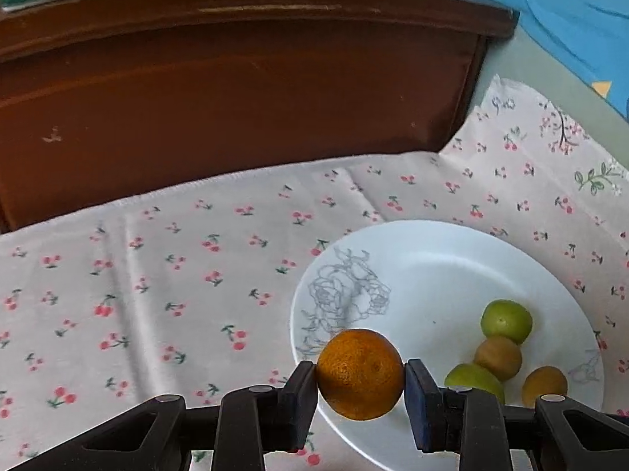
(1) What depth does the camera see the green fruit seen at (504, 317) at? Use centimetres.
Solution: 25.1
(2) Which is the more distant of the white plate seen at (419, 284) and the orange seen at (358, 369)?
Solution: white plate
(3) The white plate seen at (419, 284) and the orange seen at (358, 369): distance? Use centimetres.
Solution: 15.6
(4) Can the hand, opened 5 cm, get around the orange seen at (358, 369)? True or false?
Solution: True.
